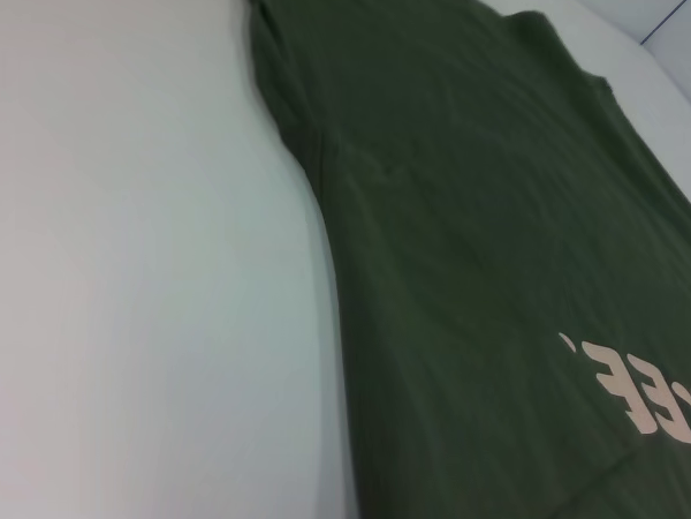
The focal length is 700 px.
<question>Please determine how far apart the point at (x=192, y=358) and the point at (x=139, y=87) are. In mm, please.</question>
<answer>approximately 139mm</answer>
<question>What is the distance between the camera and the point at (x=511, y=51)? In mm, please.</question>
<answer>approximately 689mm</answer>
<question>What depth would a depth sensor at the camera report for the point at (x=306, y=308)? In mm, please.</question>
<answer>approximately 288mm</answer>
<question>Determine whether the point at (x=139, y=87) or the point at (x=551, y=287) is closer to the camera.</question>
<answer>the point at (x=139, y=87)</answer>
<question>What depth would a depth sensor at the camera report for the point at (x=545, y=476)? In mm, please.</question>
<answer>approximately 297mm</answer>
<question>please estimate depth for the point at (x=461, y=207)
In mm, please.</question>
<answer>approximately 411mm</answer>
<question>If I'm looking through this camera, how far away is the point at (x=192, y=358)? In mm, please.</question>
<answer>approximately 239mm</answer>
<question>Checking: how far is the point at (x=306, y=308) from the point at (x=461, y=207)? In mm, please.</question>
<answer>approximately 157mm</answer>
